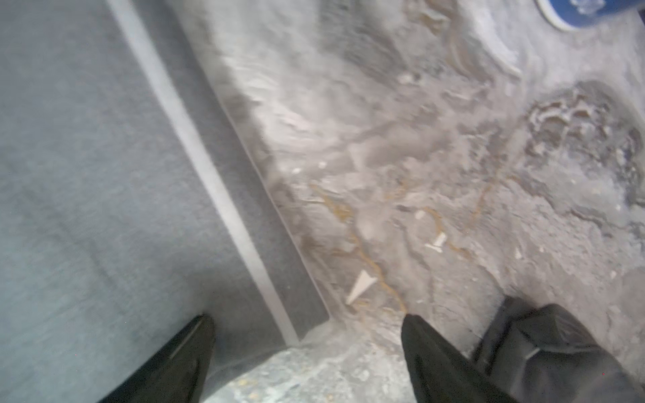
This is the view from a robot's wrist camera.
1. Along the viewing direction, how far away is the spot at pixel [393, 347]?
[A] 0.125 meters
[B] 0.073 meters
[A]
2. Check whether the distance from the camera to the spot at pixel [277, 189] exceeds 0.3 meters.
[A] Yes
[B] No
[B]
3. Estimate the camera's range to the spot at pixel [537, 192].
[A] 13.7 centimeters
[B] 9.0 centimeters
[A]
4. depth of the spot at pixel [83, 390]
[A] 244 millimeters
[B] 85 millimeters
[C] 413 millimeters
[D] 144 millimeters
[B]
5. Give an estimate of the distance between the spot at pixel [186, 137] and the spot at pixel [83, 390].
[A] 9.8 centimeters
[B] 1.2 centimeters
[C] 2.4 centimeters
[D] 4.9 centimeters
[A]
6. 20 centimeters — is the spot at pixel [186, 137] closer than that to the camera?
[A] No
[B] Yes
[B]
